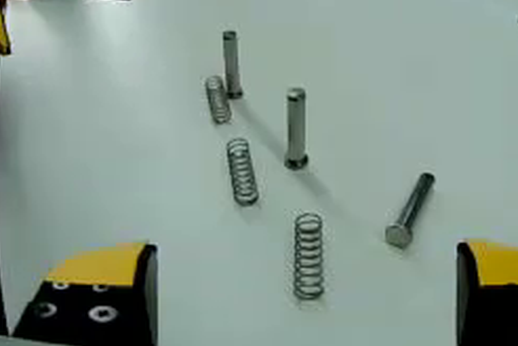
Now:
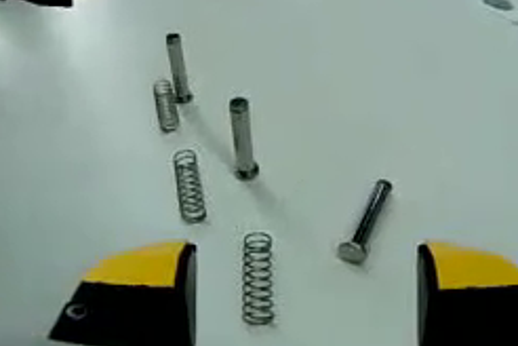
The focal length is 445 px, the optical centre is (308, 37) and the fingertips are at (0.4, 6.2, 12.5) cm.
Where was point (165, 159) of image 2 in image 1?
[217, 147]
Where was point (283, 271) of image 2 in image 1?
[331, 252]
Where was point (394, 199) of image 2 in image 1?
[436, 191]
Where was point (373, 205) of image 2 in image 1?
[418, 195]
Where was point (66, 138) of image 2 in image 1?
[115, 124]
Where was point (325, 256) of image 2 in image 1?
[371, 240]
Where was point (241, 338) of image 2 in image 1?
[290, 312]
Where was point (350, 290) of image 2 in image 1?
[395, 272]
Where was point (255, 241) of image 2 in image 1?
[306, 222]
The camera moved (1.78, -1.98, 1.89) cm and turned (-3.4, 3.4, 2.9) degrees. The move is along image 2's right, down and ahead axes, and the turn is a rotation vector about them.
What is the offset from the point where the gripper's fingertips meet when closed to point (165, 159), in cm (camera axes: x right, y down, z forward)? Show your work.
In image 1: (217, 147)
Lens distortion: too large to triangulate
Depth by eye ≈ 29.0 cm
Right of the camera ≈ -10.0 cm
Down from the camera ≈ 8.4 cm
From the fingertips = (right, down, depth) - fingertips = (-10.0, 8.4, 29.0) - (0.4, 6.2, 12.5) = (-10.4, 2.2, 16.5) cm
If I closed now, would that point be between the fingertips? no
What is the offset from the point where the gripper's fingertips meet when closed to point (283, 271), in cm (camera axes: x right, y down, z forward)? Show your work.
In image 1: (331, 252)
Lens distortion: too large to triangulate
Depth by eye ≈ 21.7 cm
Right of the camera ≈ -1.4 cm
Down from the camera ≈ 12.6 cm
From the fingertips = (right, down, depth) - fingertips = (-1.4, 12.6, 21.7) - (0.4, 6.2, 12.5) = (-1.8, 6.4, 9.2) cm
If I closed now, would that point be between the fingertips? no
